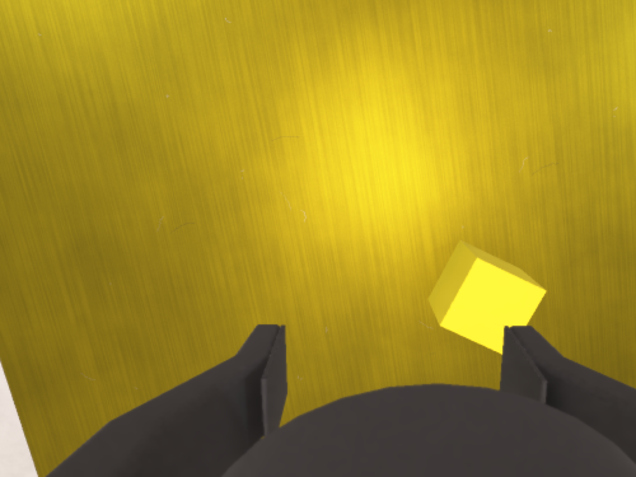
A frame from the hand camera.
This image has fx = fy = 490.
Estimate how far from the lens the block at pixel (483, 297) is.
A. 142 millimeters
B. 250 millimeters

B

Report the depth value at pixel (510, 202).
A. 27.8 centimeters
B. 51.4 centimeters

A

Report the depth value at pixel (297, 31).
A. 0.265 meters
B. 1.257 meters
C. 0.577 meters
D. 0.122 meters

A

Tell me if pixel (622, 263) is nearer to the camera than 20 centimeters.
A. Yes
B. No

B

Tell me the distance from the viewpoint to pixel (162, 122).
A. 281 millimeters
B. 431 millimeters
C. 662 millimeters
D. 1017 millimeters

A

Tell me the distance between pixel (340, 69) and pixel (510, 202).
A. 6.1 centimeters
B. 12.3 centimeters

B

